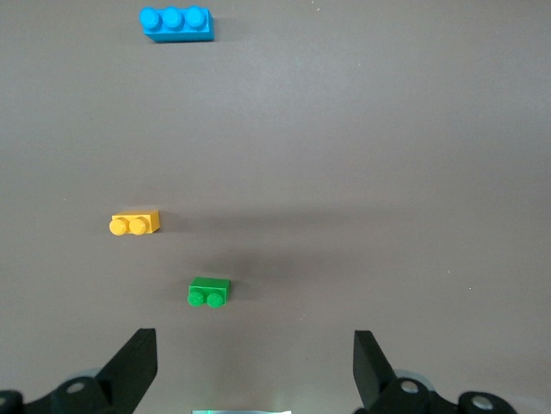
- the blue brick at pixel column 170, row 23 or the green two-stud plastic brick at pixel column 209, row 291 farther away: The green two-stud plastic brick.
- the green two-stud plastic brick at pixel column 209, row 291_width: 7 centimetres.
